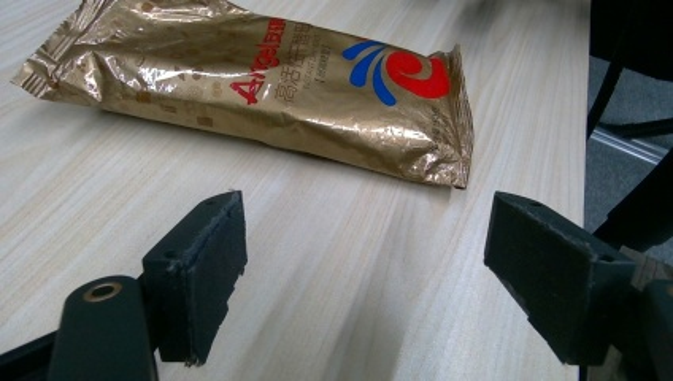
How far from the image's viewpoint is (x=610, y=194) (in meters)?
1.062

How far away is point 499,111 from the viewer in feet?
0.672

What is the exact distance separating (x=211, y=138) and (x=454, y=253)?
12.4cm

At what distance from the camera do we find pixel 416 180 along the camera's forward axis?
0.164 metres

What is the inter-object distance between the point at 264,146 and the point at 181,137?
0.039m

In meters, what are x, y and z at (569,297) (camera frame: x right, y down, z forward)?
(0.047, 0.022, 0.069)

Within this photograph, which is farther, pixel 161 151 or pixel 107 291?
pixel 161 151

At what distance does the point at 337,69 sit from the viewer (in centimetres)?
16.5

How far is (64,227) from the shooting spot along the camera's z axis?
0.435 ft

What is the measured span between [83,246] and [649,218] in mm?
434

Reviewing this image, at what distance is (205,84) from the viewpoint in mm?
150

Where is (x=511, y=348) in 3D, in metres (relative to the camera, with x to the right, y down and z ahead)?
(0.068, 0.061, 0.132)

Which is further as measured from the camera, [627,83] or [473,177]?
[627,83]

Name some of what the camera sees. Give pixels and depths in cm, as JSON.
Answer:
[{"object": "bag", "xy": [262, 88], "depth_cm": 15.4}]

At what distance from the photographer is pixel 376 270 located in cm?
14.1

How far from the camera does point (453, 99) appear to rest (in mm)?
175

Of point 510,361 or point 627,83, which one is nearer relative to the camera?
point 510,361

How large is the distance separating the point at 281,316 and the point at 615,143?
4.808ft
